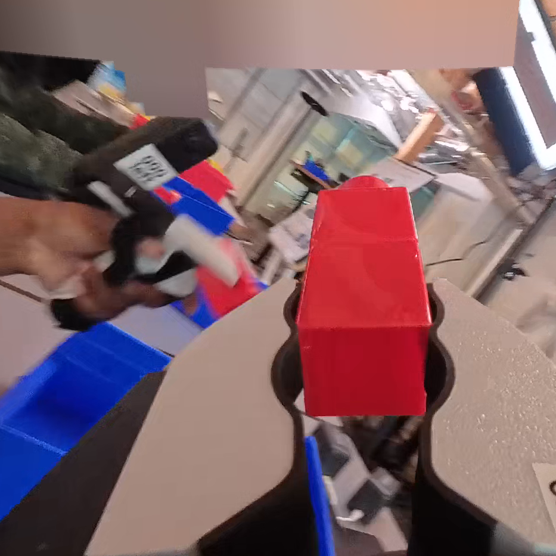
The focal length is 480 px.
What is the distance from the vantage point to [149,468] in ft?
0.250

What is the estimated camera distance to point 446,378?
8.8cm

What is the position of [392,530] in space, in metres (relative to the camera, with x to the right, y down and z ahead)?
(0.183, 0.397, 0.701)

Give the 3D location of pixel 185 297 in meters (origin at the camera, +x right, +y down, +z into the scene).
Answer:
(-0.067, 0.018, 0.400)

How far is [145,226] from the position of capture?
340mm

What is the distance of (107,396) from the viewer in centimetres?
55.3

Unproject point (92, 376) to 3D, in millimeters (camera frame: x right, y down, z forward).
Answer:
(-186, 108, 548)

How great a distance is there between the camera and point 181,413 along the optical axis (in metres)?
0.086

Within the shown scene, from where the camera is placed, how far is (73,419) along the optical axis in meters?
0.541

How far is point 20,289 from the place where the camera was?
2.354 ft

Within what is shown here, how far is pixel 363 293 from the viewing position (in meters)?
0.116

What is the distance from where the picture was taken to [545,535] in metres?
0.057
